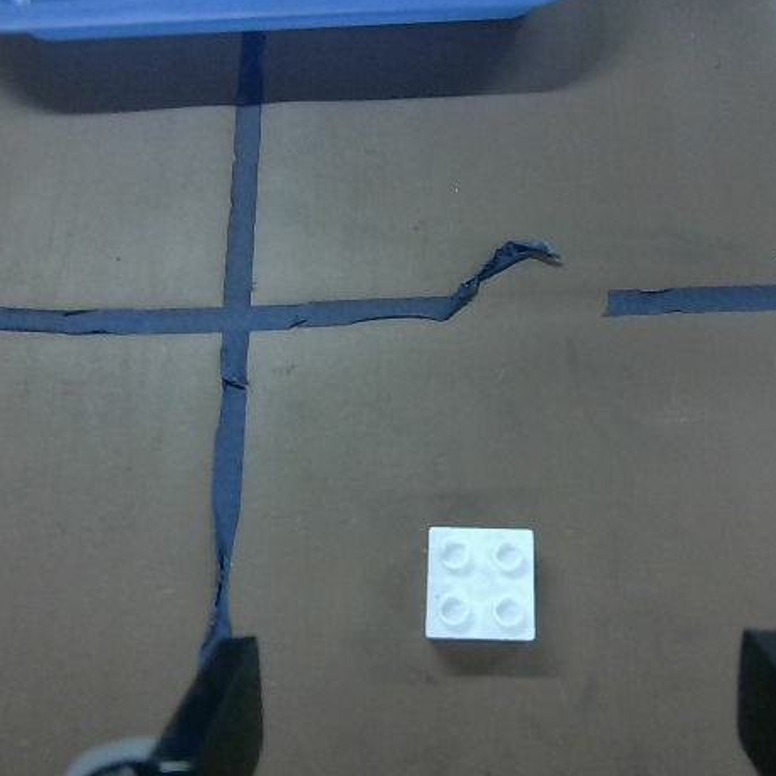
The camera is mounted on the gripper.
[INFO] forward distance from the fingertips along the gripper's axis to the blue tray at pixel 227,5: 158 millimetres
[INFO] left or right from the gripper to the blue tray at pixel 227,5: left
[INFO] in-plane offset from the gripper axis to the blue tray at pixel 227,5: left: 91 millimetres; up: 179 millimetres
